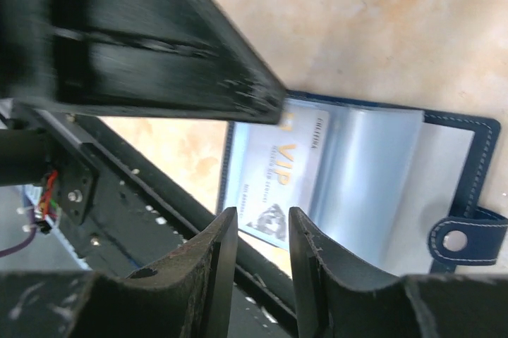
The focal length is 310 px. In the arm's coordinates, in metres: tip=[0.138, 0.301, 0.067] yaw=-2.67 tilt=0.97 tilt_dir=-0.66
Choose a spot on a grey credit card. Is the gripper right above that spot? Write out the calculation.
Grey credit card: at (284, 147)
Where the gripper would land: (303, 202)
Gap right in the picture: about -0.013 m
Gap up in the picture: about 0.034 m
Picture right, in the arm's axes = (cos(yaw), sin(yaw)) = (cos(-2.67), sin(-2.67)) = (-0.891, -0.454)
Picture up, in the arm's axes = (-sin(yaw), cos(yaw)) = (0.454, -0.891)
Move = gap right * picture right + gap up * picture up = -0.013 * (-0.891, -0.454) + 0.034 * (0.454, -0.891) = (0.027, -0.024) m
Goal = tip + move = (0.138, 0.301) + (0.027, -0.024) = (0.165, 0.277) m
Length of the move = sqrt(0.027^2 + (-0.024)^2) = 0.036 m
Lined up (within 0.02 m)? 0.036 >= 0.02, so no
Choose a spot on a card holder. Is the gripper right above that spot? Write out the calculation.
Card holder: at (467, 221)
Where the gripper would land: (303, 202)
Gap right in the picture: about 0.085 m
Gap up in the picture: about 0.000 m
Picture right, in the arm's axes = (cos(yaw), sin(yaw)) = (cos(-2.67), sin(-2.67)) = (-0.891, -0.454)
Picture up, in the arm's axes = (-sin(yaw), cos(yaw)) = (0.454, -0.891)
Move = gap right * picture right + gap up * picture up = 0.085 * (-0.891, -0.454) + 0.000 * (0.454, -0.891) = (-0.076, -0.039) m
Goal = tip + move = (0.138, 0.301) + (-0.076, -0.039) = (0.062, 0.262) m
Length of the move = sqrt((-0.076)^2 + (-0.039)^2) = 0.085 m
Lined up (within 0.02 m)? 0.085 >= 0.02, so no
